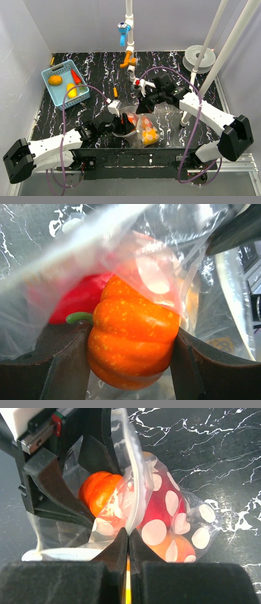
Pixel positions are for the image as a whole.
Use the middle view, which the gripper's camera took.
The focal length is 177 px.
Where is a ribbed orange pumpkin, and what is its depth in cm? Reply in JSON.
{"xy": [133, 334], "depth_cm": 9.4}
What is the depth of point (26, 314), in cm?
19.0
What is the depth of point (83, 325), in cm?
13.0
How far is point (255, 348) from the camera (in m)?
0.49
